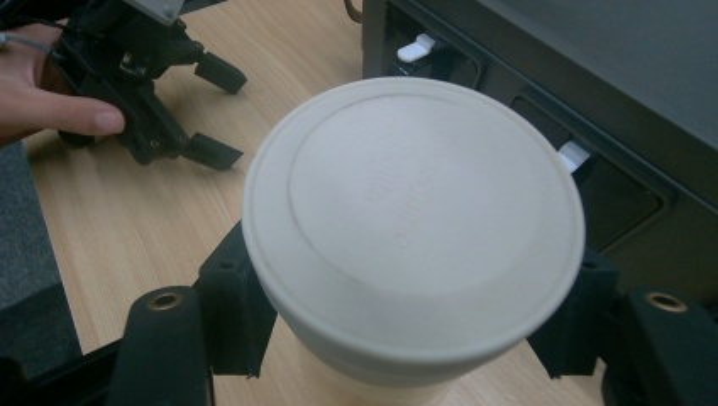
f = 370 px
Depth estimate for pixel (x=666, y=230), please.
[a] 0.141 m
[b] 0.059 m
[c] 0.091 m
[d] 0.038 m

a

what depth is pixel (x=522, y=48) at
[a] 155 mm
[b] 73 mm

a

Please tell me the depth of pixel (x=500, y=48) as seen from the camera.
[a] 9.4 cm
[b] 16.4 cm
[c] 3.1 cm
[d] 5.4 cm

b

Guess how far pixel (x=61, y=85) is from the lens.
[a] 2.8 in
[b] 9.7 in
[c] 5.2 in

b

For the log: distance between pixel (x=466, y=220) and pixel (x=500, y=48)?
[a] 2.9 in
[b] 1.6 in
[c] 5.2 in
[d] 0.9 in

c

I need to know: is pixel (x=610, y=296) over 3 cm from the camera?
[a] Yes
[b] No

a

